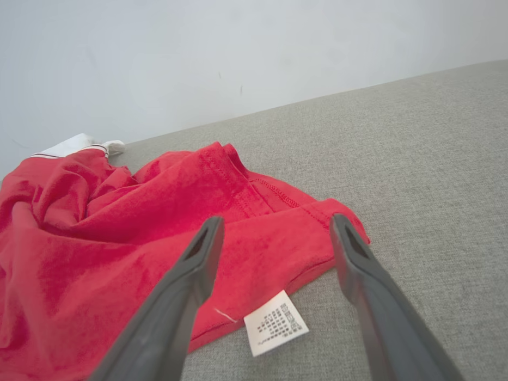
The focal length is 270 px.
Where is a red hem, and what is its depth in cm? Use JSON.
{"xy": [286, 245], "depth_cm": 16.5}
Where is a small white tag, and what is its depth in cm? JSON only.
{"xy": [274, 323], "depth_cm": 13.6}
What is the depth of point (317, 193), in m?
0.211
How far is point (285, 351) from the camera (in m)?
0.137
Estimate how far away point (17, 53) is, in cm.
51.3
